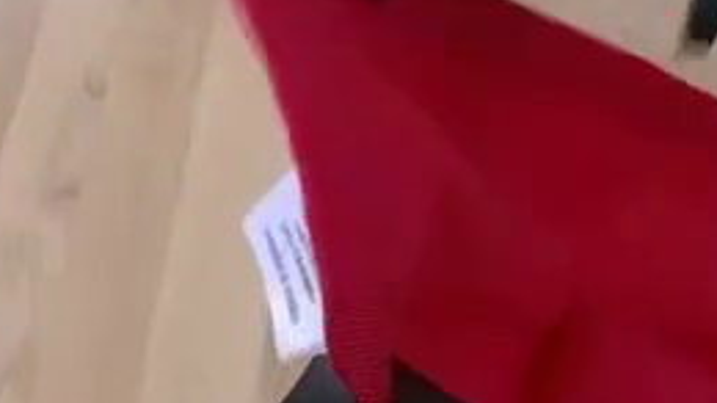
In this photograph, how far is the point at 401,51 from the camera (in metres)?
0.17

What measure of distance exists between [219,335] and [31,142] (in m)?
0.14

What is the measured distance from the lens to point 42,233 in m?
0.38

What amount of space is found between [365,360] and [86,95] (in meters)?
0.34

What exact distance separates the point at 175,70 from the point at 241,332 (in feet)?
0.44

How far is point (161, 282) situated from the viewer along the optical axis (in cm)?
35.1

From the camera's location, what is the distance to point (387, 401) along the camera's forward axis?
0.09 m

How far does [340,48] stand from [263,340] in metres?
0.20

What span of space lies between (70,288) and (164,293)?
0.146ft

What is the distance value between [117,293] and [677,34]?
23.6cm

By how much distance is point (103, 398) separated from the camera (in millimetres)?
333

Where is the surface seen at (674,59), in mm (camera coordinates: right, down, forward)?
(114, -51, 341)

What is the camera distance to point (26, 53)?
43.3cm

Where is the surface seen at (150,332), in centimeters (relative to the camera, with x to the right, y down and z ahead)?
(-8.2, 5.1, 34.1)

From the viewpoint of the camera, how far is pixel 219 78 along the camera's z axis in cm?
39.3

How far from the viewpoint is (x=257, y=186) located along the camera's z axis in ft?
1.18

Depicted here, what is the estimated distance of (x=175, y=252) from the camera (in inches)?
14.02

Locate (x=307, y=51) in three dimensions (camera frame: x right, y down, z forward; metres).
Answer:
(-0.008, -0.022, 0.132)
